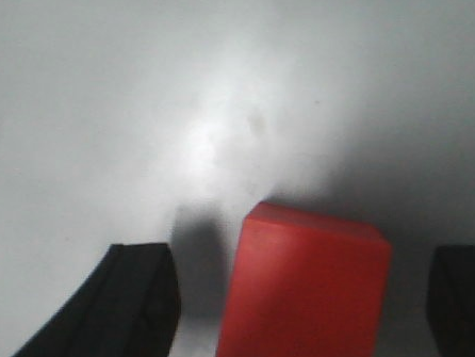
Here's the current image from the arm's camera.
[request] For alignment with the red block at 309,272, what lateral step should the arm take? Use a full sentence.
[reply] Measured left/right from the fingertips, the red block at 309,272 sits 0.003 metres right.
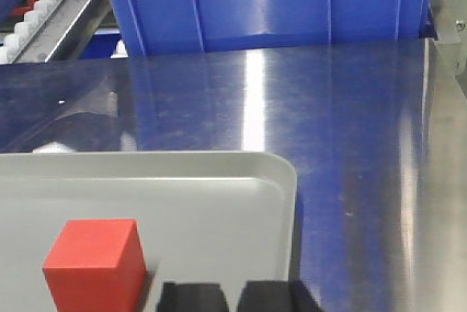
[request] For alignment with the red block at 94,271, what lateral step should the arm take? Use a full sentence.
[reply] Measured left/right from the fingertips, the red block at 94,271 sits 0.061 metres left.
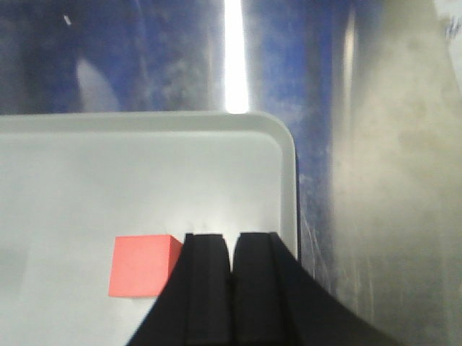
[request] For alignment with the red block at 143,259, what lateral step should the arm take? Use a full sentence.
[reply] Measured left/right from the fingertips, the red block at 143,259 sits 0.052 metres left.
